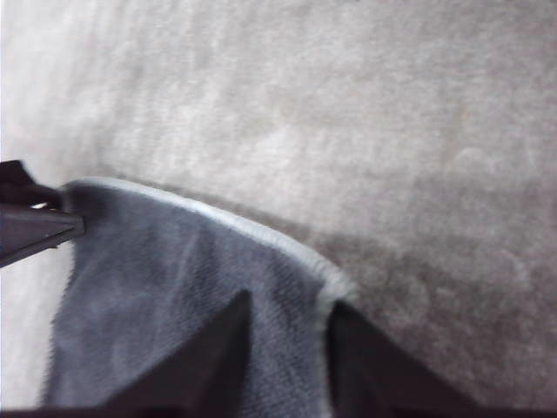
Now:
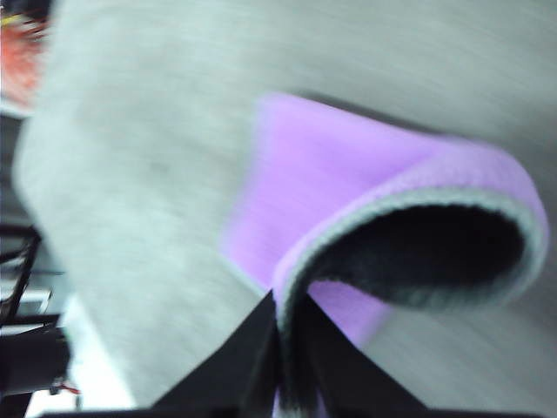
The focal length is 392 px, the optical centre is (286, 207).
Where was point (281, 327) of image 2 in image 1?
on the gripper
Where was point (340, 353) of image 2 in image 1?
on the gripper
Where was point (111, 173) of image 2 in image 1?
out of view
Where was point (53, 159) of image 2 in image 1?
out of view
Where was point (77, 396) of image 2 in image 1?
out of view
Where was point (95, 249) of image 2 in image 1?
out of view
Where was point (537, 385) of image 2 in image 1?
out of view
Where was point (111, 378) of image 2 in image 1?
out of view
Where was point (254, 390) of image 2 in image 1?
on the gripper
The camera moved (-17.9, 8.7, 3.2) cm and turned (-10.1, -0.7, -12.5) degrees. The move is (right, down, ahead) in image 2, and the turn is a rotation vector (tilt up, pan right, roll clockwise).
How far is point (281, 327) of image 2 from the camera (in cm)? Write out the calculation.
Match in image 1: it moves with the camera, so can't triangulate
Estimated depth ≈ 9.9 cm
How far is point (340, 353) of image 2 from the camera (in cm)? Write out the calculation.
Match in image 1: it moves with the camera, so can't triangulate
Estimated depth ≈ 8.4 cm
